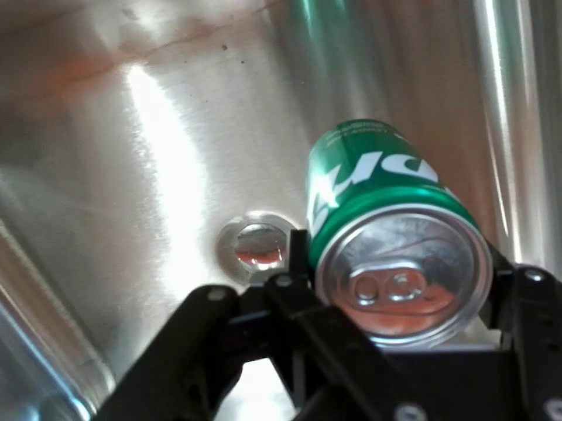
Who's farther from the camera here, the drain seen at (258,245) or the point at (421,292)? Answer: the drain seen at (258,245)
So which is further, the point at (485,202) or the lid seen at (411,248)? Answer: the point at (485,202)
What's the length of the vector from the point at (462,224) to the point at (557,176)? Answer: about 15.7 centimeters
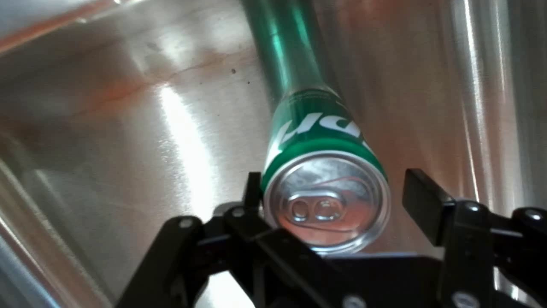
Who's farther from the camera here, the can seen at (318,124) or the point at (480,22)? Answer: the point at (480,22)
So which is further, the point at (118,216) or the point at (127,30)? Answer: the point at (118,216)
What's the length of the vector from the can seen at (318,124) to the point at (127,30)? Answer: about 14.5 centimeters
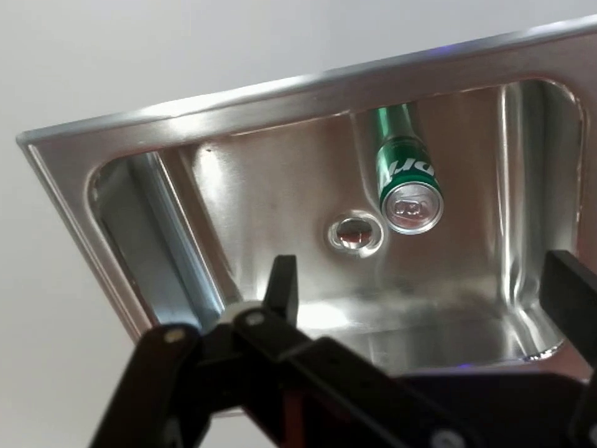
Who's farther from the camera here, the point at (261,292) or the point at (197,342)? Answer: the point at (261,292)
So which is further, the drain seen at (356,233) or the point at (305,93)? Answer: the drain seen at (356,233)
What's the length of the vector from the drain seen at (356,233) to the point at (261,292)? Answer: about 14.5 centimeters
